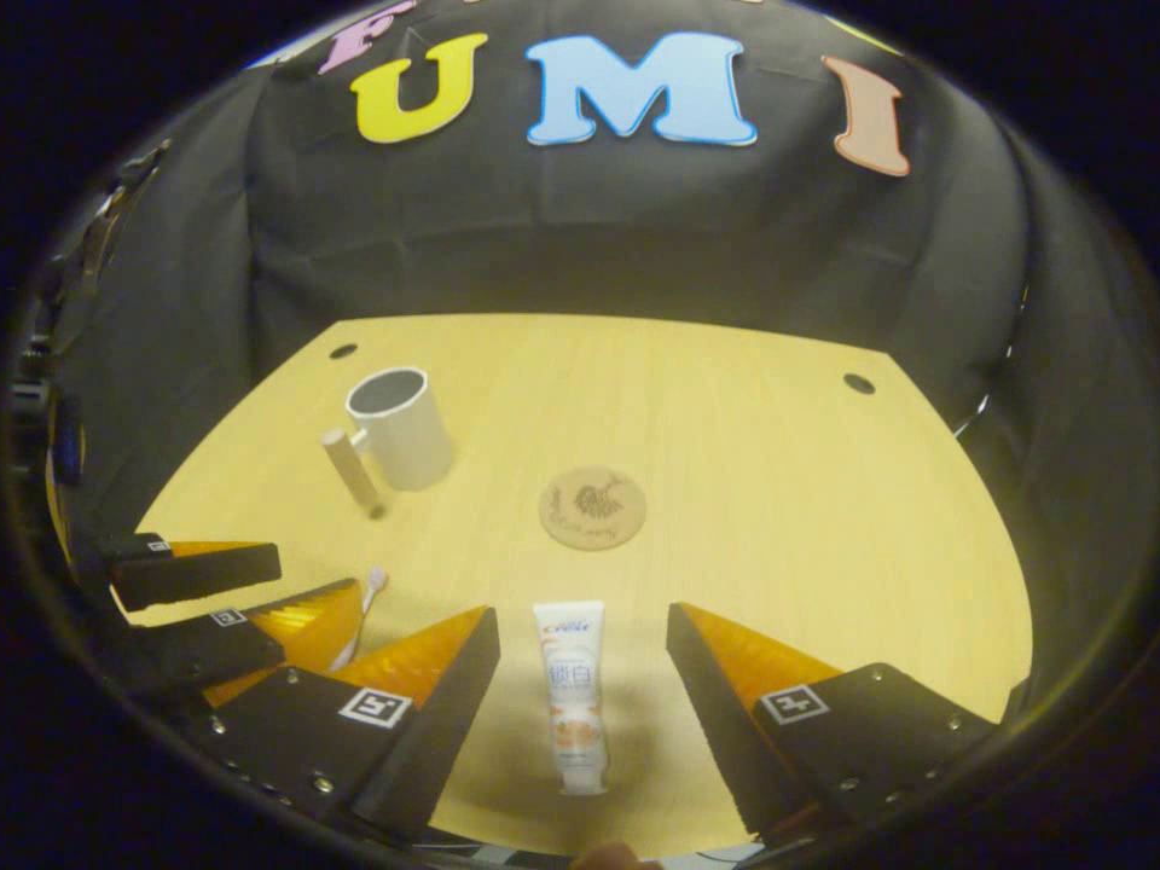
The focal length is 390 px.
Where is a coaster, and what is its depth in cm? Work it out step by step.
Location: (593, 499)
Edges: (539, 508), (645, 508)
Size in pixels = 645 − 539 = 106 px
Real size ≈ 9.3 cm
Distance from the camera = focal length × real size ÷ size in pixels = 390 × 9.3 ÷ 106 = 34.2 cm
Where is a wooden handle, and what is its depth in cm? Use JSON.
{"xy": [336, 442], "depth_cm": 26.3}
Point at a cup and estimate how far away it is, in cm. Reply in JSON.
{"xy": [411, 436], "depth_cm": 31.8}
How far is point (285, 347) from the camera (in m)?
0.948
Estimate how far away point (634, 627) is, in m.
0.244
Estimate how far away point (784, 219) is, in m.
0.498
